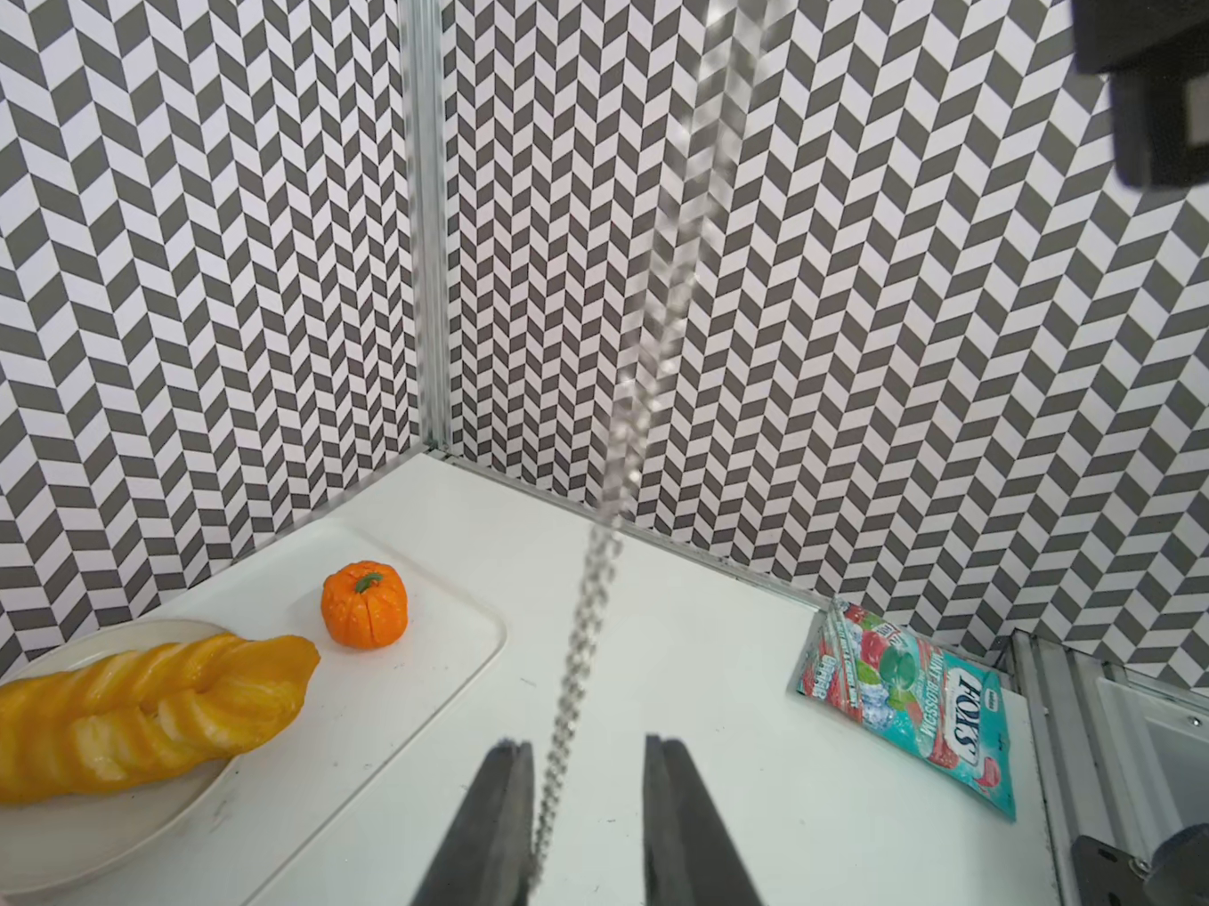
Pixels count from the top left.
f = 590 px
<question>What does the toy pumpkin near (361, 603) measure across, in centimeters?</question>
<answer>Roughly 7.2 centimeters.</answer>
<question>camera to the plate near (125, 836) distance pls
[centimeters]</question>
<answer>Roughly 38.5 centimeters.</answer>
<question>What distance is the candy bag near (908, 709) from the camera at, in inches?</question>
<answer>Roughly 19.3 inches.</answer>
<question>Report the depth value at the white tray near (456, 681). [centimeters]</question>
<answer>Roughly 49.9 centimeters.</answer>
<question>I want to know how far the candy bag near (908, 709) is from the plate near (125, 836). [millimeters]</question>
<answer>Roughly 581 millimeters.</answer>
